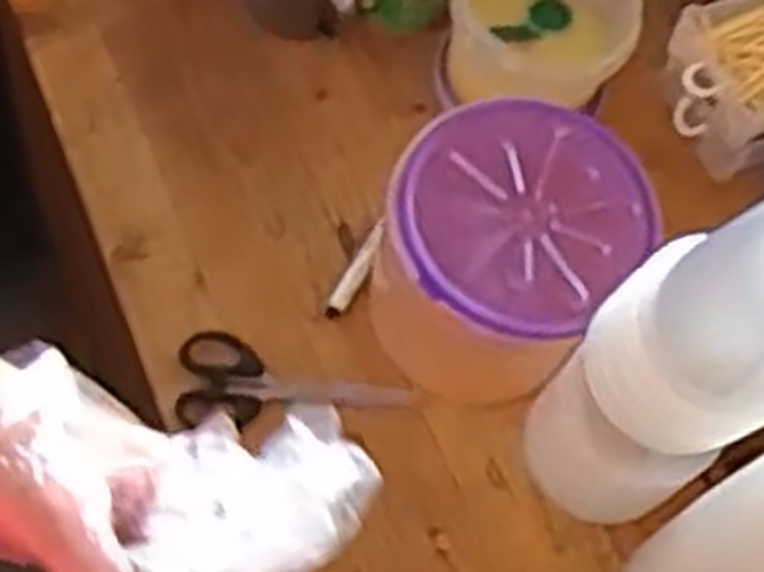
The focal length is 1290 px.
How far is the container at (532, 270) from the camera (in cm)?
76.5
